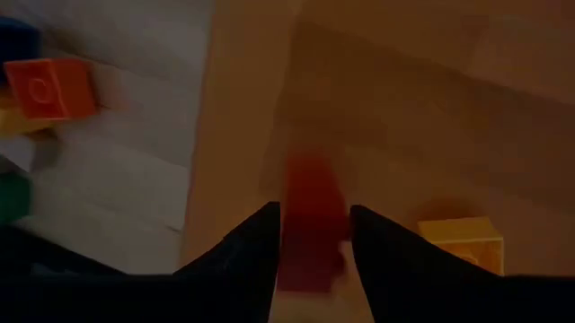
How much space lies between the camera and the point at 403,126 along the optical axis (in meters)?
0.144

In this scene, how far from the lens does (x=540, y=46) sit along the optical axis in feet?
0.400

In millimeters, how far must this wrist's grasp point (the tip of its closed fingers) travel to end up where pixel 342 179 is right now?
54

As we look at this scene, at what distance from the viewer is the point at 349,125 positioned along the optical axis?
0.149 meters

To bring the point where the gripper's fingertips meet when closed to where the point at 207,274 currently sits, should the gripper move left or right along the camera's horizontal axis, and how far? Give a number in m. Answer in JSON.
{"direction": "left", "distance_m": 0.027}

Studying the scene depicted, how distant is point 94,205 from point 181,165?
8.1 centimetres

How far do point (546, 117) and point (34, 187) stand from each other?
1.038ft

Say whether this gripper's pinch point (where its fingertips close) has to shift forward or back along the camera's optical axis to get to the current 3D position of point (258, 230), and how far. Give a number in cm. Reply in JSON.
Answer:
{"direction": "back", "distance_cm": 2.9}

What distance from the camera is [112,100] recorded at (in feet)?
0.575

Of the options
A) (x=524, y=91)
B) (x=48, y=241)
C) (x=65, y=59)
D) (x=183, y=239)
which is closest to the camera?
(x=524, y=91)

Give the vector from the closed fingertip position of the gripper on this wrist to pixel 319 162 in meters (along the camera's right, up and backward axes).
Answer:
(0.005, 0.019, -0.050)

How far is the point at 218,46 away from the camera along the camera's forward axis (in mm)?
151

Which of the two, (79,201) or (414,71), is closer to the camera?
(414,71)

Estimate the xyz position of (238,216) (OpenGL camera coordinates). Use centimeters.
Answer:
(-3.3, -3.3, -18.2)

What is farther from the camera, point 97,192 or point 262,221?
point 97,192

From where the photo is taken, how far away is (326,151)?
0.156 metres

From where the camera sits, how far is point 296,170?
162mm

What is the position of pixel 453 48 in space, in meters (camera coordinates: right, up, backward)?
(0.072, 0.051, -0.129)

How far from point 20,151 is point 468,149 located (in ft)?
0.867

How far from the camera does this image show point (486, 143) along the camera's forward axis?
0.138 meters

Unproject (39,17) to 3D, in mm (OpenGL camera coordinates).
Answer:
(-145, 84, -168)

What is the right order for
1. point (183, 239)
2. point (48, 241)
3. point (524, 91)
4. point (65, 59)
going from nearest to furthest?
point (524, 91)
point (65, 59)
point (183, 239)
point (48, 241)

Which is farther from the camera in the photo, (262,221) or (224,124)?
(224,124)

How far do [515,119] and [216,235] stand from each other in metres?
0.175

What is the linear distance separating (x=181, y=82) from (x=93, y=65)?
0.057 metres

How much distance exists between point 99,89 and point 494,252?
0.744 feet

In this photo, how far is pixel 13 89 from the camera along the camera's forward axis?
158 millimetres
